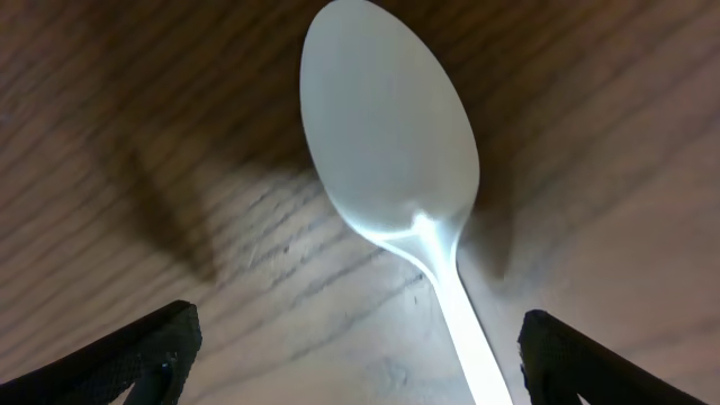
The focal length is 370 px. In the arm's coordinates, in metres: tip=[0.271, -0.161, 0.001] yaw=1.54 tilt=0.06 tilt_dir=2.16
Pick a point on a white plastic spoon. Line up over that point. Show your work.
White plastic spoon: at (387, 146)
Where the gripper would land: (354, 300)
Error right in the picture ≈ 0.008 m
Error up in the picture ≈ 0.047 m
Picture right, in the arm's axes = (cos(yaw), sin(yaw)) = (cos(1.54), sin(1.54)) = (0.031, 1.000)
Picture up, in the arm's axes = (-sin(yaw), cos(yaw)) = (-1.000, 0.031)
Move = error right × picture right + error up × picture up = 0.008 × (0.031, 1.000) + 0.047 × (-1.000, 0.031) = (-0.047, 0.009) m
Goal = tip + move = (0.271, -0.161) + (-0.047, 0.009) = (0.224, -0.152) m
Length of the move = √((-0.047)² + 0.009²) = 0.048 m
Lined up to begin with (within 0.02 m)? 0.048 ≥ 0.02, so no
